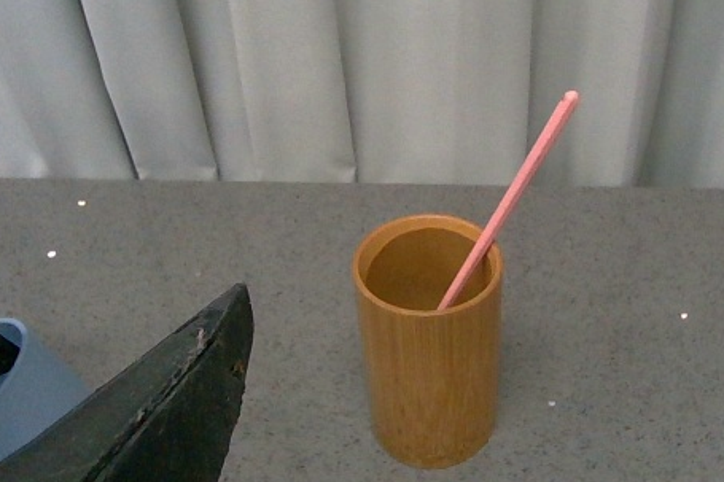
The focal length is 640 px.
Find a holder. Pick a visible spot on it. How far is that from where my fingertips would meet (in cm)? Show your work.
Where the fingertips would meet: at (497, 301), depth ≈ 10.0 cm
Holder: at (427, 374), depth ≈ 33.4 cm
Forward = object depth − fingertip depth = 33.4 − 10.0 = 23.4 cm
Right of the fingertips ≈ -1.9 cm
Down from the fingertips ≈ 9.2 cm
Distance = √(forward² + right² + down²) = √(23.4² + (-1.9)² + 9.2²) = 25.2 cm
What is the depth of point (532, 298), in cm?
50.0
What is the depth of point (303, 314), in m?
0.486
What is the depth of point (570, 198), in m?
0.617
